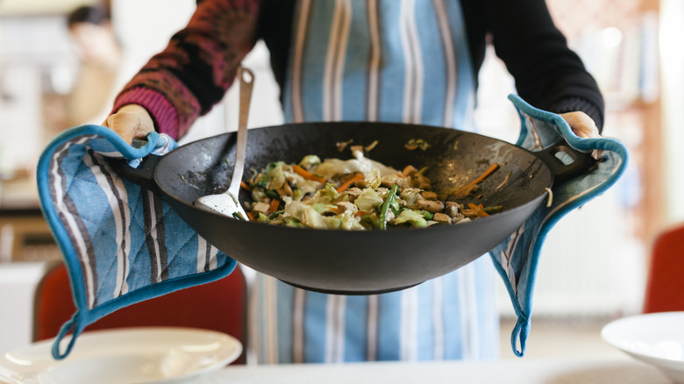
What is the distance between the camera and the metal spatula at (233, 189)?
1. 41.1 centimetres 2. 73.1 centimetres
2. 73.1 centimetres
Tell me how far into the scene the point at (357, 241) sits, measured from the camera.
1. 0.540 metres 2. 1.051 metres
1. 0.540 metres
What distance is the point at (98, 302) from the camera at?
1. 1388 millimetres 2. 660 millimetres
2. 660 millimetres
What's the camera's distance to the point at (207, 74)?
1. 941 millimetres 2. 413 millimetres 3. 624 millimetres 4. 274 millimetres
1. 941 millimetres
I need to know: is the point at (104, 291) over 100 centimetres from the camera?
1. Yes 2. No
2. No
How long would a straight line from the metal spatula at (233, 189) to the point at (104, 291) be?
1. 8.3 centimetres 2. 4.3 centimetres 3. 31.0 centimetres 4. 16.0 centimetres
4. 16.0 centimetres
